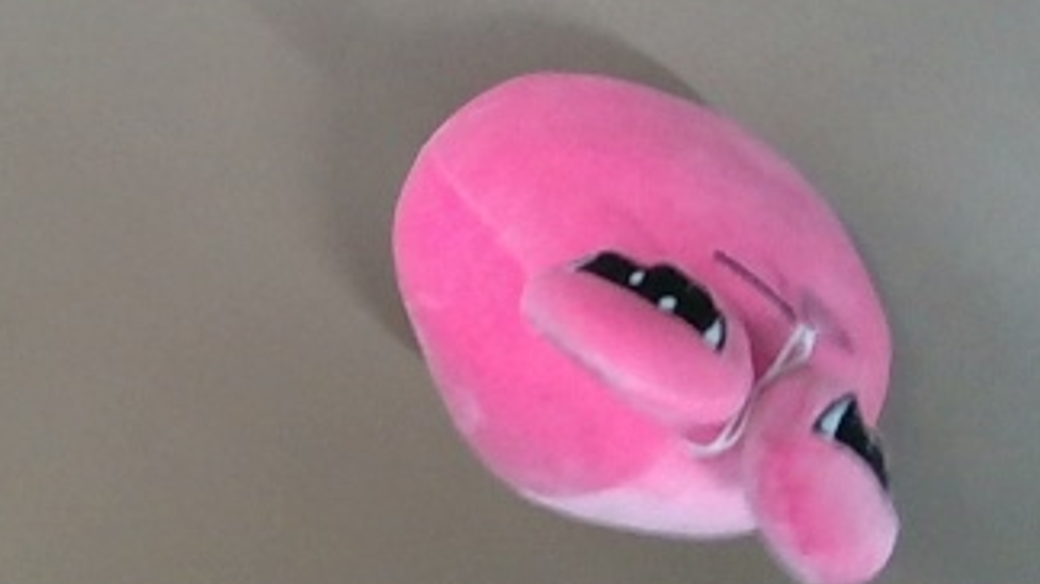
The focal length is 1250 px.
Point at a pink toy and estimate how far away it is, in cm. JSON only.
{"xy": [643, 309], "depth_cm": 32.8}
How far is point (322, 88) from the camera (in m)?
0.509
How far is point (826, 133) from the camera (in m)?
0.476
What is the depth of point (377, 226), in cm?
52.2
